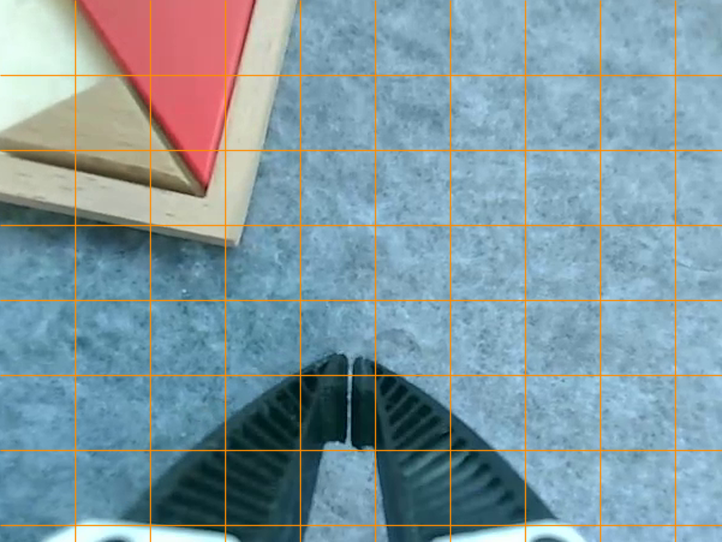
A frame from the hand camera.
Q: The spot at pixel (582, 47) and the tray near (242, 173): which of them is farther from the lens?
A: The spot at pixel (582, 47), it's more distant.
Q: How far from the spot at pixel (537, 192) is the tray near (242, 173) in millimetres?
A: Somewhere around 84 mm.
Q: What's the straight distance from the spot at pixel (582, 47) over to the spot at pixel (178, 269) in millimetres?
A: 139 mm
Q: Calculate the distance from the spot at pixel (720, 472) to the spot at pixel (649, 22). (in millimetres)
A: I get 139 mm.
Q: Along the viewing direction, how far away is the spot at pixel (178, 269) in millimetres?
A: Approximately 141 mm.
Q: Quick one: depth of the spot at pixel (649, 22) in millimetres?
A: Approximately 173 mm.
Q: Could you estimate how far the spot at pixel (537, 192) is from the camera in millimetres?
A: About 157 mm.
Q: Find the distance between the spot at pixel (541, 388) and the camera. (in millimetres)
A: The spot at pixel (541, 388) sits about 146 mm away.
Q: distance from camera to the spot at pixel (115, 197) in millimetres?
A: Looks like 133 mm.
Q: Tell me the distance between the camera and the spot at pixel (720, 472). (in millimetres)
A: The camera is 146 mm from the spot at pixel (720, 472).
